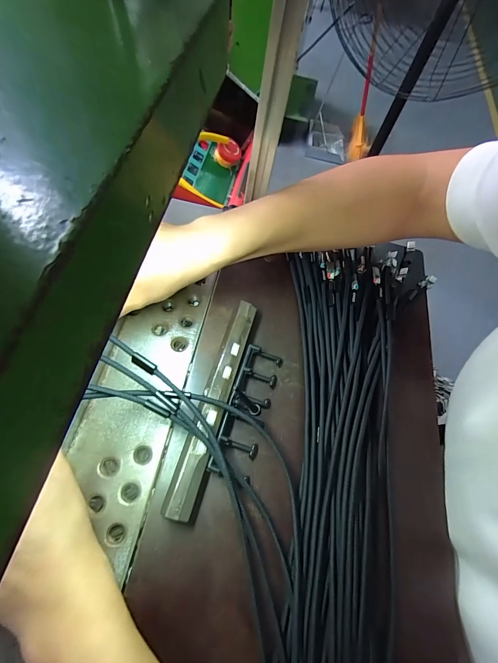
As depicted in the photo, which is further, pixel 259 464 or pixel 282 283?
pixel 282 283

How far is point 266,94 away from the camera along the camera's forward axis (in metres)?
0.211

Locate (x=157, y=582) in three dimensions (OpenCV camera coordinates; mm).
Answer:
(-61, 169, 208)

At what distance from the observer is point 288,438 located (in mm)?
258

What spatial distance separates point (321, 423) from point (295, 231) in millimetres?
162

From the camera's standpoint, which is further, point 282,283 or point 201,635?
point 282,283

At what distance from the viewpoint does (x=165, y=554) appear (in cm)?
21.5

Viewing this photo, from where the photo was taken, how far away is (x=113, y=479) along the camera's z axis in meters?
0.229

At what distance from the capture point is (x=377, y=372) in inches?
10.89

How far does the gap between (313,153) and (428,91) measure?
1074mm

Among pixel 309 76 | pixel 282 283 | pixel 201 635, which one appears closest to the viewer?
pixel 201 635

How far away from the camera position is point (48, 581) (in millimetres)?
169

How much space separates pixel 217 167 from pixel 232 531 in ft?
1.555

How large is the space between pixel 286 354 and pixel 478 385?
0.497 ft

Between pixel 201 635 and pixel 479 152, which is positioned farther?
pixel 479 152

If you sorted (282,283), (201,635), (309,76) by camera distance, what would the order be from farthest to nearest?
(309,76)
(282,283)
(201,635)

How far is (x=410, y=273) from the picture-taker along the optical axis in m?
0.351

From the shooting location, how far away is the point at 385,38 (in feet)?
2.781

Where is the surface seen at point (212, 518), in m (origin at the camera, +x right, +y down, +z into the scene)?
(-0.026, 0.136, 0.226)

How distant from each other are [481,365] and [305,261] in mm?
182

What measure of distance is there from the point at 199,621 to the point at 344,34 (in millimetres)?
1204

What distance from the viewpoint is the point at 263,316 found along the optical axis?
0.303 metres

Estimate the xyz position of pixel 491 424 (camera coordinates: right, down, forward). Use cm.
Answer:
(16.7, 6.4, 21.4)
